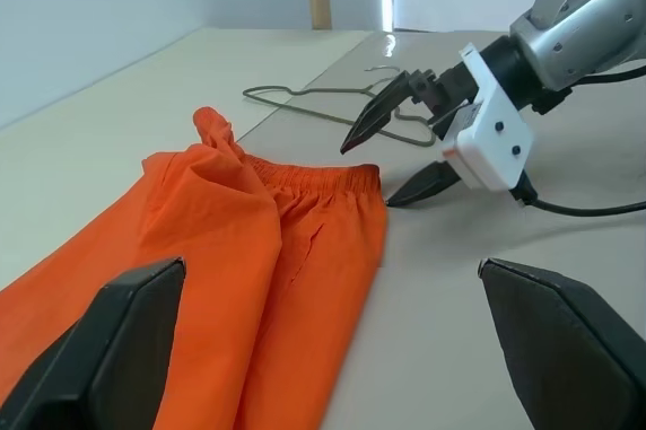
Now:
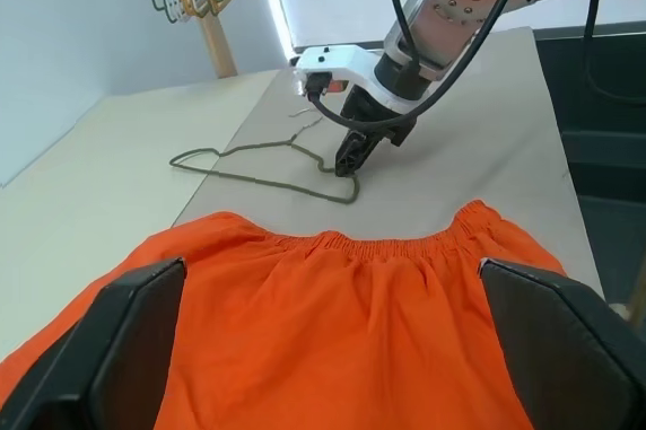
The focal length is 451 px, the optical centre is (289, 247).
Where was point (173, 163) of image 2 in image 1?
[246, 93]
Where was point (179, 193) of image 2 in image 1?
[246, 119]
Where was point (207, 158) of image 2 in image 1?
[280, 95]
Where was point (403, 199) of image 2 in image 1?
hidden
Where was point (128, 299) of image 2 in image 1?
on the gripper
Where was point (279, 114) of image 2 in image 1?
[362, 68]
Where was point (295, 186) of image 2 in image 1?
hidden
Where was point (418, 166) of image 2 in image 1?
hidden
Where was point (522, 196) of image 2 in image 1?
[591, 182]
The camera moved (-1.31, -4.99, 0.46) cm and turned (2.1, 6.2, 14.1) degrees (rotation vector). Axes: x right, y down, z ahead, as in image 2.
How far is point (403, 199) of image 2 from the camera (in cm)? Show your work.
Same point in image 1: hidden, so can't triangulate
Depth by eye ≈ 42.6 cm
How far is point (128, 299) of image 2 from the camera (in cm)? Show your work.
Same point in image 1: it moves with the camera, so can't triangulate
Depth by eye ≈ 7.6 cm
